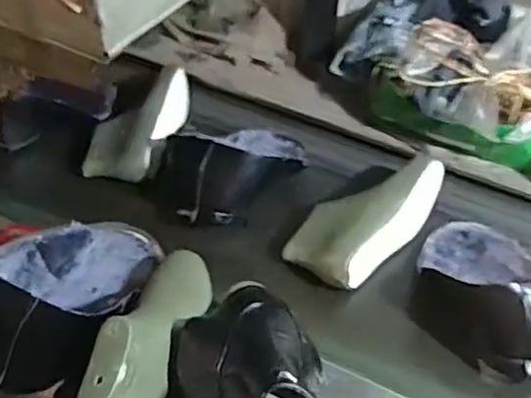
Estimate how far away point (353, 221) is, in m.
0.940
